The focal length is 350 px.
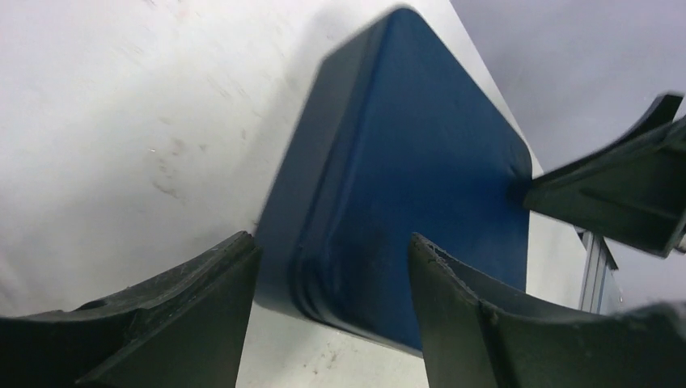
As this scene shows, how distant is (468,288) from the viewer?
8.4cm

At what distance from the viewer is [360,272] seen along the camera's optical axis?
149 mm

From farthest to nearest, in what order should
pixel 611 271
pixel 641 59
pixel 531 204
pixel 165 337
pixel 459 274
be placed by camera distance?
pixel 611 271 → pixel 641 59 → pixel 531 204 → pixel 459 274 → pixel 165 337

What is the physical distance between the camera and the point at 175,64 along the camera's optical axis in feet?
0.592

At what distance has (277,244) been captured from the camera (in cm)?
16.6

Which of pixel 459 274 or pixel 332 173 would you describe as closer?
pixel 459 274

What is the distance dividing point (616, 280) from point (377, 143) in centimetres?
62.9

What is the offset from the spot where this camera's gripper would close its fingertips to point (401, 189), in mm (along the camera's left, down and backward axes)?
(-35, -21, -24)

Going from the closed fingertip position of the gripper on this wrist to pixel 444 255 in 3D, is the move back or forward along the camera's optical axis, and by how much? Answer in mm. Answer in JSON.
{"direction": "back", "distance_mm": 37}

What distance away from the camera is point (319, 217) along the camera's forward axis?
0.489 feet

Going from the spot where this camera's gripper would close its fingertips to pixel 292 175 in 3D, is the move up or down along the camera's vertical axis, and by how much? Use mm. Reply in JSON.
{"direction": "up", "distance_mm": 29}

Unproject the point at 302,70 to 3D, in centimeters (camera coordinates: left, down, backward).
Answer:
(2.5, -8.4, -23.1)

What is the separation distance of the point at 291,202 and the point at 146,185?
6.9 cm

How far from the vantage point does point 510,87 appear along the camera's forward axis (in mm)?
439

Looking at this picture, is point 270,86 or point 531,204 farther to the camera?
point 531,204

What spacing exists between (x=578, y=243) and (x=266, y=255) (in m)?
0.497

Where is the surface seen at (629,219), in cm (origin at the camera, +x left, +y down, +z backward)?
(-17.6, 1.3, -21.1)

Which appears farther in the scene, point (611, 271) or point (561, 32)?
point (611, 271)

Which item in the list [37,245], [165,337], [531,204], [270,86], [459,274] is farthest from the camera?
[531,204]

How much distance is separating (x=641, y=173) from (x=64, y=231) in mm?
300

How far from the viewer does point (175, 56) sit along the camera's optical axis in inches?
7.12

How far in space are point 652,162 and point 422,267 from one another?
7.18 inches

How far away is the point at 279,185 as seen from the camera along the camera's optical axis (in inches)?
7.78

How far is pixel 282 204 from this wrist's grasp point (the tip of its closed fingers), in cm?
4.3

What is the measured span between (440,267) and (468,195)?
0.420ft

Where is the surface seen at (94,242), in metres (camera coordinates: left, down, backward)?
(0.106, 0.019, -0.149)

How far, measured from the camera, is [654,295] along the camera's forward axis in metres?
0.569
